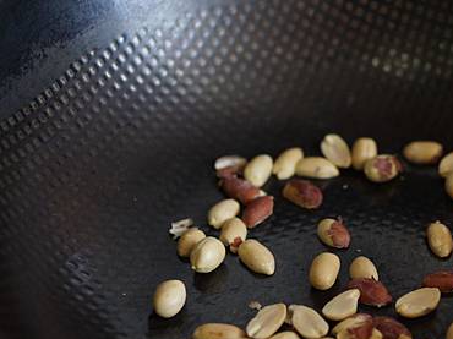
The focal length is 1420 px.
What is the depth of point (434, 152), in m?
0.434
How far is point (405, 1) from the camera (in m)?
0.440
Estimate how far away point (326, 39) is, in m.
0.442
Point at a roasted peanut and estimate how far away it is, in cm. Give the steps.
Position in the image: (216, 333)
Edges: (191, 335), (244, 332)
Size in the image = √((244 − 191)² + (335 − 332)²) = 53 px
Actual size ≈ 1.4 cm
Depth = focal length × actual size / size in the image = 1420 × 1.4 / 53 = 37.5 cm
